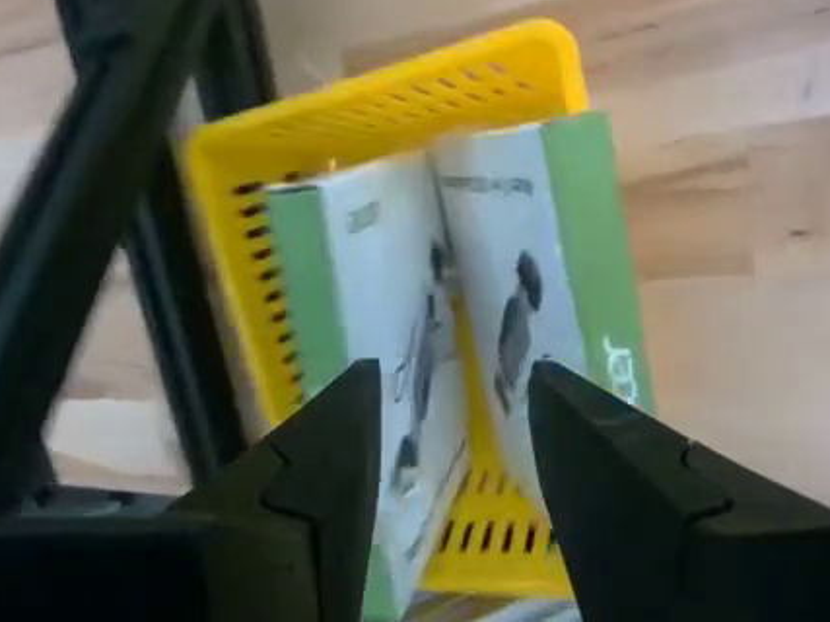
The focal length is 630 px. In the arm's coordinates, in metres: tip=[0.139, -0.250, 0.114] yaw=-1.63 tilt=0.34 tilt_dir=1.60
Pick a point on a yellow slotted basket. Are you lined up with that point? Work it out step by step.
Yellow slotted basket: at (378, 107)
Spot straight below the gripper: (515, 274)
Gap right in the picture: about -0.044 m
Gap up in the picture: about 0.037 m
Picture right, in the arm's axes = (cos(yaw), sin(yaw)) = (cos(-1.63), sin(-1.63)) = (-0.059, -0.998)
Picture up, in the arm's axes = (-sin(yaw), cos(yaw)) = (0.998, -0.059)
Move = gap right * picture right + gap up * picture up = -0.044 * (-0.059, -0.998) + 0.037 * (0.998, -0.059) = (0.040, 0.042) m
Target = tip + move = (0.139, -0.250) + (0.040, 0.042) = (0.179, -0.208) m
Length of the move = sqrt(0.040^2 + 0.042^2) = 0.058 m
Lined up (within 0.02 m)? 0.058 >= 0.02, so no
